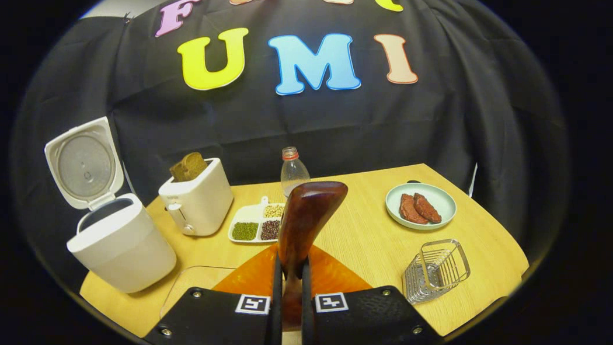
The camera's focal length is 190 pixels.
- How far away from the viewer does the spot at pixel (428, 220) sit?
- ~37 cm
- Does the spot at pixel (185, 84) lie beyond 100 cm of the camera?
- no
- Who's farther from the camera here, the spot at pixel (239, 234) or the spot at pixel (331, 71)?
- the spot at pixel (331, 71)
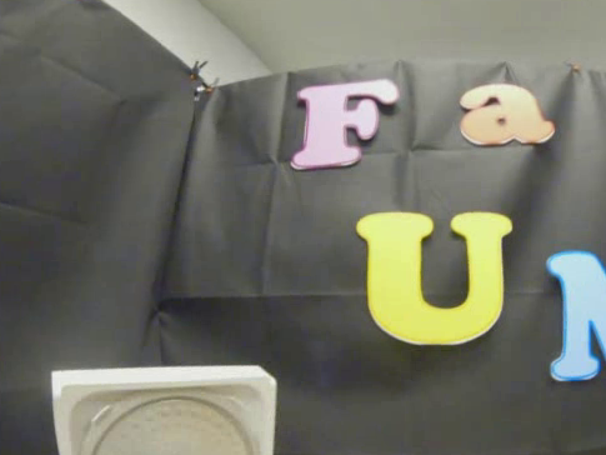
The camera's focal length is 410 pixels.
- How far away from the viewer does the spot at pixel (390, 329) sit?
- ~81 cm
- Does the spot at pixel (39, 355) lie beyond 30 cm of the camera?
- yes
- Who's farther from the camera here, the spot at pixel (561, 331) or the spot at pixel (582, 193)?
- the spot at pixel (582, 193)
